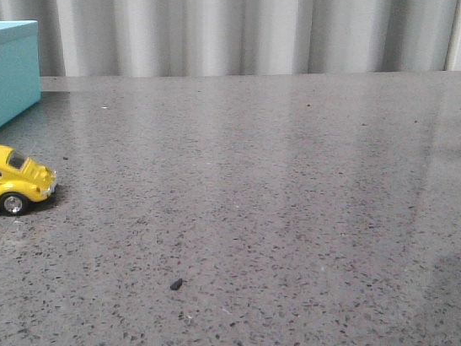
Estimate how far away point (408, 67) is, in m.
0.735
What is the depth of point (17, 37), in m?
0.483
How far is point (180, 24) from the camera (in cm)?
76.3
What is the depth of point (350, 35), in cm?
71.4
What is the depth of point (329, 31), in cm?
74.8
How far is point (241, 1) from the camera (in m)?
0.761
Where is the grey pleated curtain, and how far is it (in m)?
(88, 24), 0.718 m
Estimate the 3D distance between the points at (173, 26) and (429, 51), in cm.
44.2
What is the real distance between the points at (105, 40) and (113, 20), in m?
0.043
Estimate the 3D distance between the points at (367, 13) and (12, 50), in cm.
55.3
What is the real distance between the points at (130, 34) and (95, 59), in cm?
8.2
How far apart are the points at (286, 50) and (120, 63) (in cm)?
31.4
